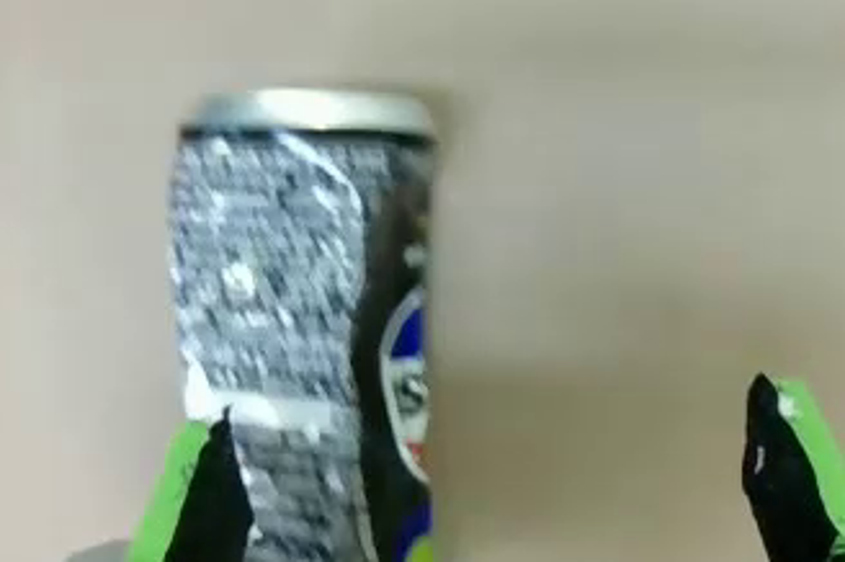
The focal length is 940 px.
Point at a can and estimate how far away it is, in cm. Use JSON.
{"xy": [302, 186], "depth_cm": 15.7}
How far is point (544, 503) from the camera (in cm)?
20.2
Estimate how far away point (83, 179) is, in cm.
20.0
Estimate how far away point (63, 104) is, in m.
0.199
